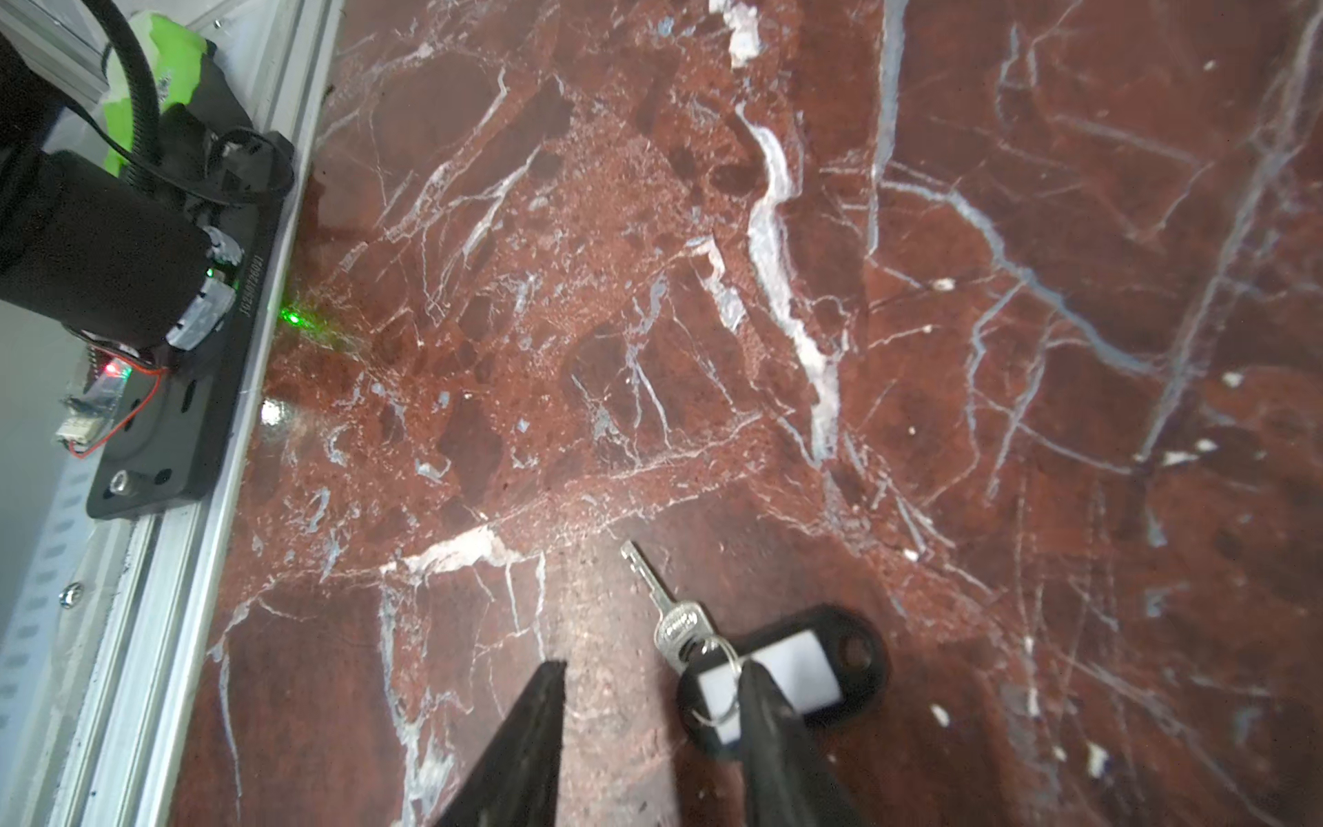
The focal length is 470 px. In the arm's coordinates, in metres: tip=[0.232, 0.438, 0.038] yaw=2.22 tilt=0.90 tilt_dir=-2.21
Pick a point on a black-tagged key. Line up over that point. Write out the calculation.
Black-tagged key: pixel (820, 650)
Going straight down, the gripper lands at: (674, 669)
Offset right in the picture: about 0.036 m
Offset up in the picture: about 0.004 m
Picture right, in the arm's axes = (cos(yaw), sin(yaw)) = (cos(2.22), sin(2.22)) = (-0.605, 0.797)
Picture up, in the arm's axes = (-sin(yaw), cos(yaw)) = (-0.797, -0.605)
Move = offset right * picture right + offset up * picture up = 0.036 * (-0.605, 0.797) + 0.004 * (-0.797, -0.605) = (-0.025, 0.026) m
New position = tip + move = (0.232, 0.438) + (-0.025, 0.026) = (0.207, 0.464) m
Distance to move = sqrt((-0.025)^2 + 0.026^2) = 0.036 m
Lined up before moving (within 0.02 m)? 0.036 >= 0.02, so no
